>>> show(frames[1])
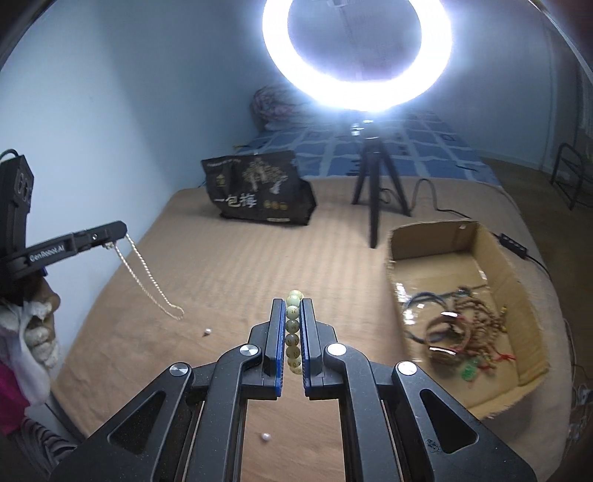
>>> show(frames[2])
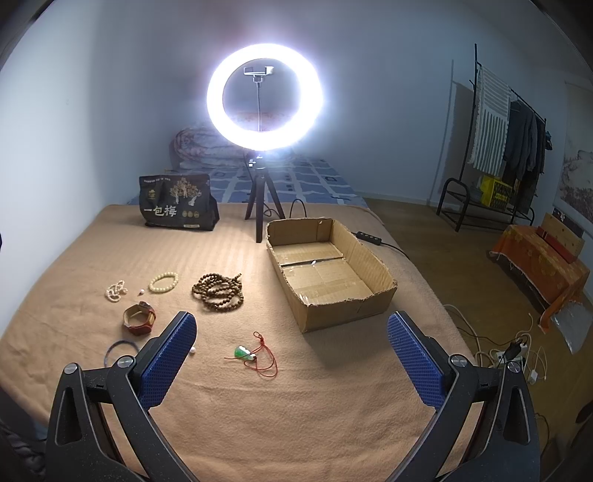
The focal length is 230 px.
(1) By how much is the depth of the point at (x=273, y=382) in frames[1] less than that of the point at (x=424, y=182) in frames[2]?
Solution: 179.6 cm.
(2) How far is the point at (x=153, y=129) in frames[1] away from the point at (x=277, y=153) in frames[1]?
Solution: Approximately 48.9 cm.
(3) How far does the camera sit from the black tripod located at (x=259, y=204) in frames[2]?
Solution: Approximately 54.7 cm.
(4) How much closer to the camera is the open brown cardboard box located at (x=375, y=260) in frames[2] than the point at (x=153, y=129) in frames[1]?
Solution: 14.4 cm.
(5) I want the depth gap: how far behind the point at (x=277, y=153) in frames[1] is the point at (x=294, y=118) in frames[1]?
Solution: Approximately 63.9 cm.
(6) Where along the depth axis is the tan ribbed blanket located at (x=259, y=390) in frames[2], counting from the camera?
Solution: Approximately 24.5 cm.
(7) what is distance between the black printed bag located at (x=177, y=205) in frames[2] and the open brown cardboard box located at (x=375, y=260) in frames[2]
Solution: Approximately 50.5 cm.
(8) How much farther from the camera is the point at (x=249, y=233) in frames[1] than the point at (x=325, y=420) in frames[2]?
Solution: 25.0 cm.
